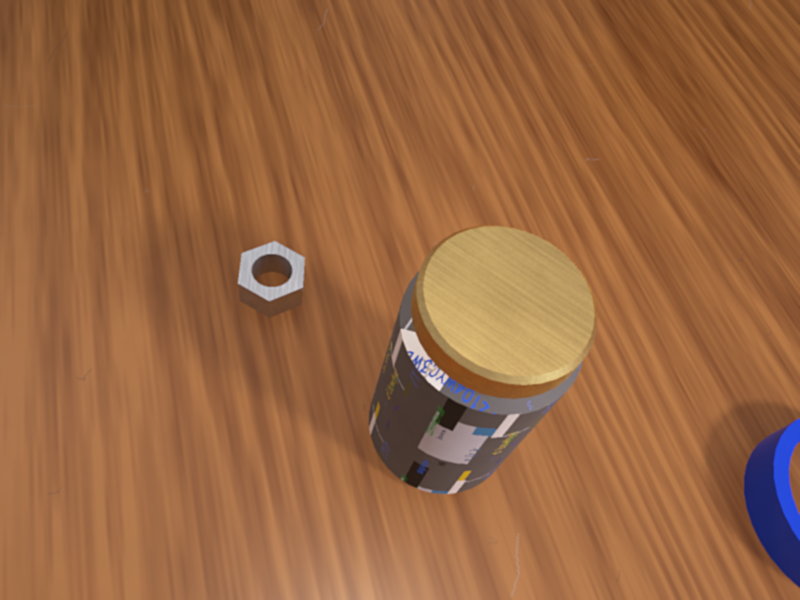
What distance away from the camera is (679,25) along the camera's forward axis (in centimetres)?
54.2

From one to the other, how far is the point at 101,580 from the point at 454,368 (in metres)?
0.174

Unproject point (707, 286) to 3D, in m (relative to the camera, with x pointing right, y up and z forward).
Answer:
(0.186, 0.008, 0.398)

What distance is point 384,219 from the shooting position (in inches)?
15.20

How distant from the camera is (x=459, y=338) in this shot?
20.9 cm

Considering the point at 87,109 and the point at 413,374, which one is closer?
the point at 413,374

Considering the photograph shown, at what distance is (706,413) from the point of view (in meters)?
0.351

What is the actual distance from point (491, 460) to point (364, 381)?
87 millimetres

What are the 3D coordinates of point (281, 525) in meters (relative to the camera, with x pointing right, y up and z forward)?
(-0.052, -0.098, 0.287)

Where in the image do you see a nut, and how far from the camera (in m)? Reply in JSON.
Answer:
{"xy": [271, 263], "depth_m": 0.348}

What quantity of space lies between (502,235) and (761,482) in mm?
196

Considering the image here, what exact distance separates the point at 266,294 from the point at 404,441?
0.109 m

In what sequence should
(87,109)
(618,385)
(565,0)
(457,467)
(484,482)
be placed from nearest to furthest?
1. (457,467)
2. (484,482)
3. (618,385)
4. (87,109)
5. (565,0)

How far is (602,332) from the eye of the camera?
368mm

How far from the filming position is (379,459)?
0.309m

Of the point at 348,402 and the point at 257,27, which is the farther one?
the point at 257,27

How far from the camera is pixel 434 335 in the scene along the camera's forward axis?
21.0 cm

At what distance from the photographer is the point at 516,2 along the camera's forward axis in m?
0.523
